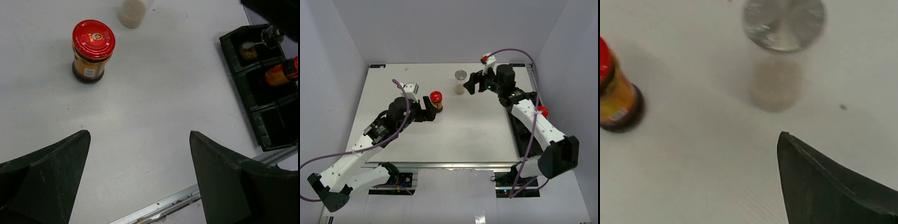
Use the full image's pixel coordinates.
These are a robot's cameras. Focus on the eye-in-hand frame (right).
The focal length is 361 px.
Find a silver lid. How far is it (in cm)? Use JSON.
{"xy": [782, 37], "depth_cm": 29.2}
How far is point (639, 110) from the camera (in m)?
0.44
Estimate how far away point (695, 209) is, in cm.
39.7
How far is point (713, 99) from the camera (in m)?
0.44
